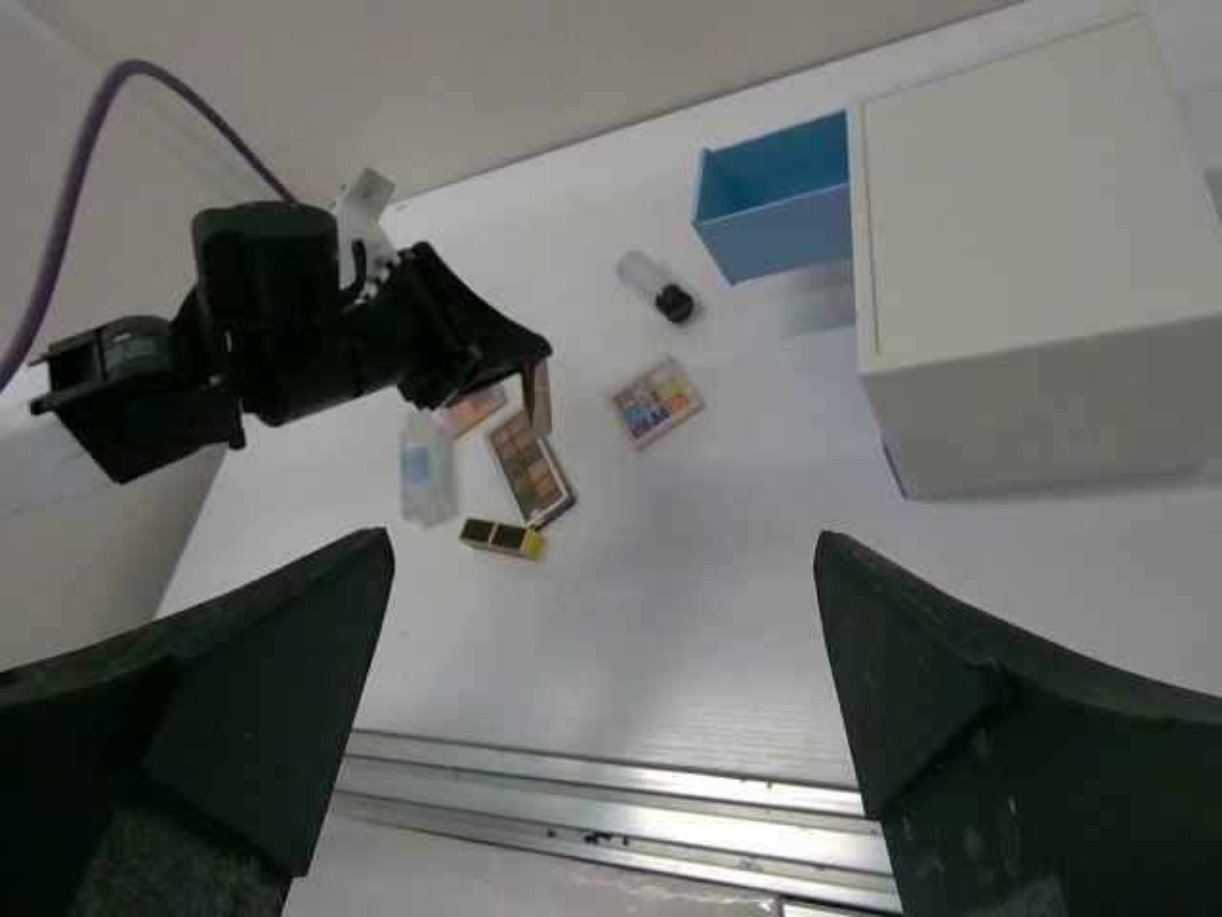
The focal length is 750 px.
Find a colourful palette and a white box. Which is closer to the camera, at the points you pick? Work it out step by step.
Colourful palette: pixel (655, 400), depth: about 66.4 cm
White box: pixel (1037, 239), depth: about 39.1 cm
Compare the depths: 39.1 < 66.4
Answer: white box
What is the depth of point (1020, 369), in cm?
38.2
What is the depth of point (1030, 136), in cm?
42.5
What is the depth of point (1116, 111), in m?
0.407
